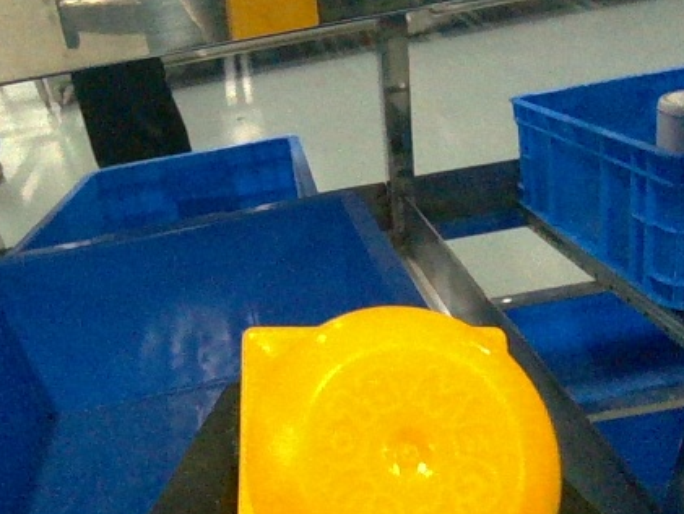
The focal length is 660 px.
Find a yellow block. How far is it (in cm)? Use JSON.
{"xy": [400, 469], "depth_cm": 6.0}
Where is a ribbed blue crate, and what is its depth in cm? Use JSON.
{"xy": [155, 192], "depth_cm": 97.6}
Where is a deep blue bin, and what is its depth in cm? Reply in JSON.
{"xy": [72, 461], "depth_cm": 57.7}
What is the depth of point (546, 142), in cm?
86.0
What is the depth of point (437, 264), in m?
0.81
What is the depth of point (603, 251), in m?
0.76
